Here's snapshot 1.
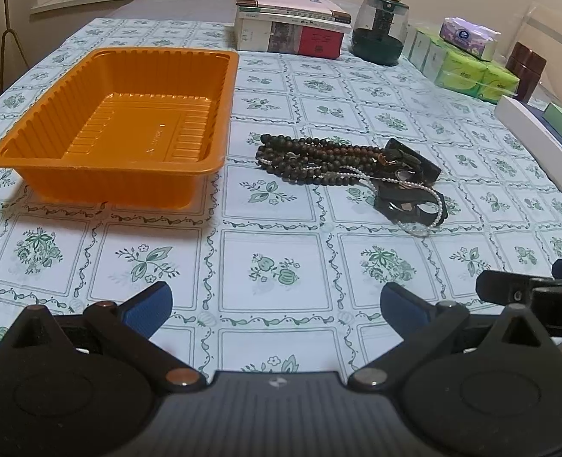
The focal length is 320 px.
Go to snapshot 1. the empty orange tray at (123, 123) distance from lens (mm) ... 331
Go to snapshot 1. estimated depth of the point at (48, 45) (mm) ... 1095
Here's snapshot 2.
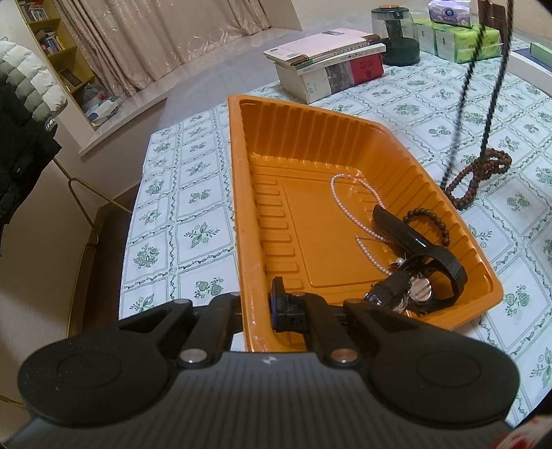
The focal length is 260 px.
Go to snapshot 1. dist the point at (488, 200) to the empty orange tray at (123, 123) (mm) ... 462
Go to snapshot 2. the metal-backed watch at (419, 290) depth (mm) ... 175
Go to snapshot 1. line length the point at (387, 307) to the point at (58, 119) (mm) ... 349
